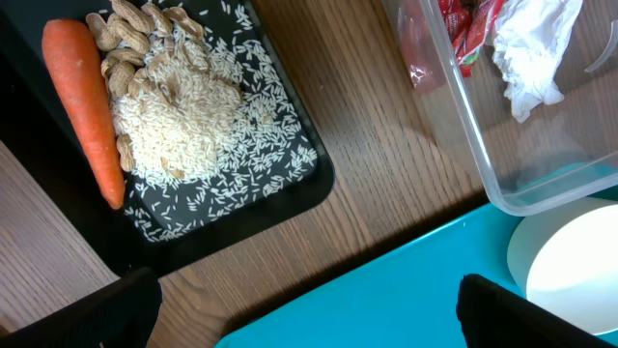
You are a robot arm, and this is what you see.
**Question:** If I wanted my jaws lined up with the carrot, how far would I slide sideways? Measure in inches.
**Answer:** 6.0 left

**Question:** how much further forward from the gripper tips to the black tray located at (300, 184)
Measure in inches.
**Answer:** 6.2

**Question:** The red wrapper: lateral and vertical shift needed to align the TCP? Measure in inches.
**Answer:** 4.0 right / 2.7 up

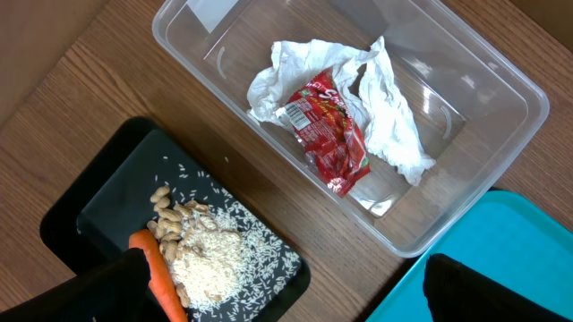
**Question:** If I wanted my jaws lined up with the carrot, how far would I slide sideways? Measure in inches.
**Answer:** 5.7 left

**Question:** how much further forward from the gripper tips to the red wrapper
Measure in inches.
**Answer:** 8.8

